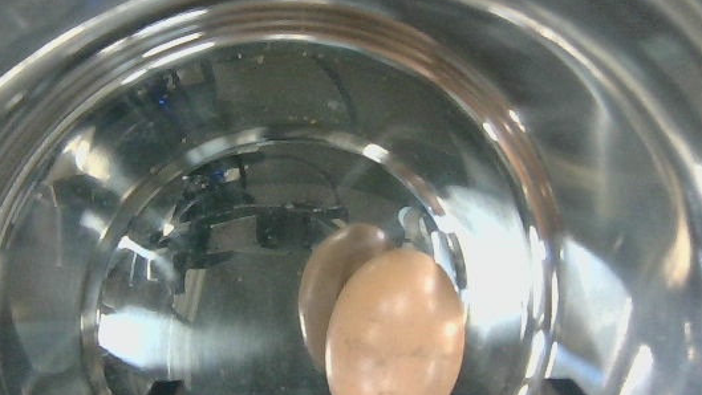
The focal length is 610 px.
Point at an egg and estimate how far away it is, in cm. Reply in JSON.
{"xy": [394, 337], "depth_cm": 18.8}
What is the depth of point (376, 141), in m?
0.217
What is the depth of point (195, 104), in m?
0.197
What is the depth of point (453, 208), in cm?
22.5
